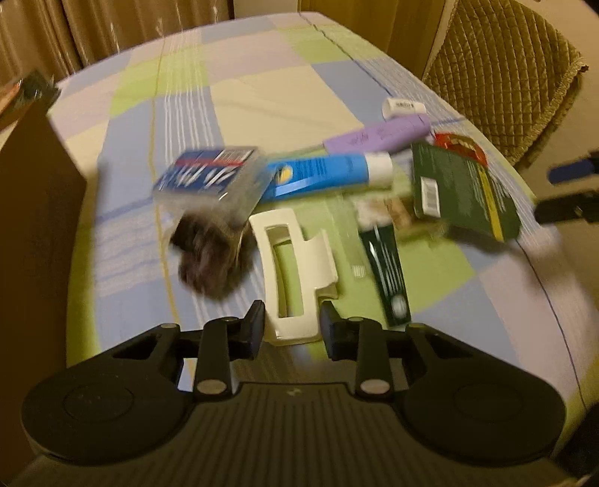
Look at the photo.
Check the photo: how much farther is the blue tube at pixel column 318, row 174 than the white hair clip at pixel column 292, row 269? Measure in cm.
4.9 cm
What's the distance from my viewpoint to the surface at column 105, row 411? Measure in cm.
4.1 cm
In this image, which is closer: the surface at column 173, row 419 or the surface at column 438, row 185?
The surface at column 173, row 419
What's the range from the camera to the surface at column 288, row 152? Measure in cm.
25.4 cm
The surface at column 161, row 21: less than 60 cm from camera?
No
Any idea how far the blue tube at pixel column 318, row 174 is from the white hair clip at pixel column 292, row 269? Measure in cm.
8.8 cm
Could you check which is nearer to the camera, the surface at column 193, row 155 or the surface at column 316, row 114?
The surface at column 193, row 155
